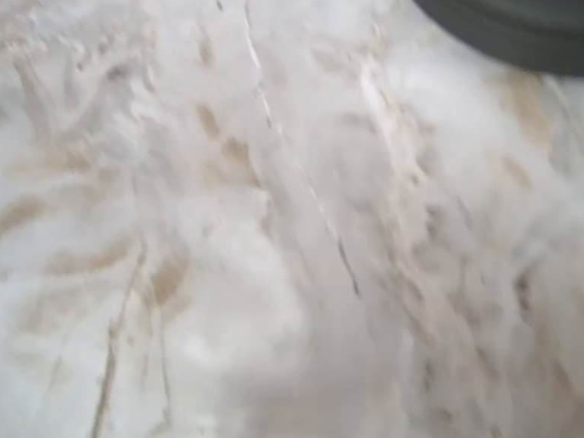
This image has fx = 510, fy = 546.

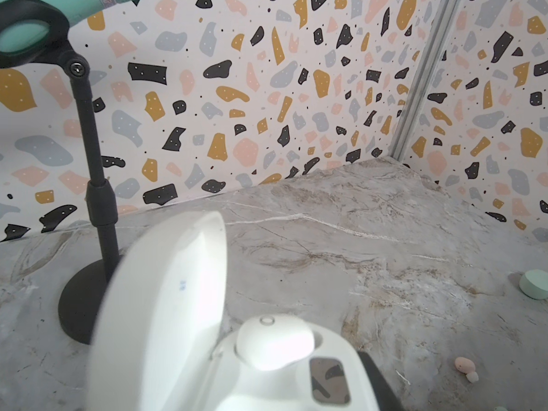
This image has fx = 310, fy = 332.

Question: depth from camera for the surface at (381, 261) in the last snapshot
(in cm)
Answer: 49.8

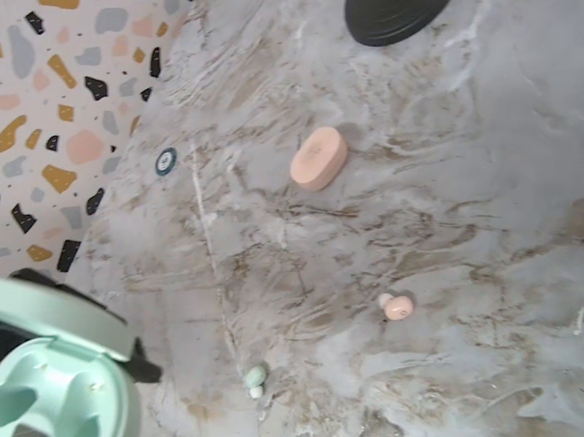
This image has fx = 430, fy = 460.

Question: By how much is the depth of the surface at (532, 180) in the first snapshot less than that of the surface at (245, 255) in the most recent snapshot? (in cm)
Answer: 35.7

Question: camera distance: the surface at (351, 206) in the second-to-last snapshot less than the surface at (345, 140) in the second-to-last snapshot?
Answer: yes

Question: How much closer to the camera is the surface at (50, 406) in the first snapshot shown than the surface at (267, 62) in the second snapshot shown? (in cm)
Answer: 39.8

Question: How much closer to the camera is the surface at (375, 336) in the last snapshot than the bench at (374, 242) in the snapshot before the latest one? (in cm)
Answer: 17.6

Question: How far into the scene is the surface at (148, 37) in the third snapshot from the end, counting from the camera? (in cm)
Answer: 15.2

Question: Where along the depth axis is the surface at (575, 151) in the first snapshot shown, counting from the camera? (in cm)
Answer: 10.5

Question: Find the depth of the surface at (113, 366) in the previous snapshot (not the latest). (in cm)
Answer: 6.6

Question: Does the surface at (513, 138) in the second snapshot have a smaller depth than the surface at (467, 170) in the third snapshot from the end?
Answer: no

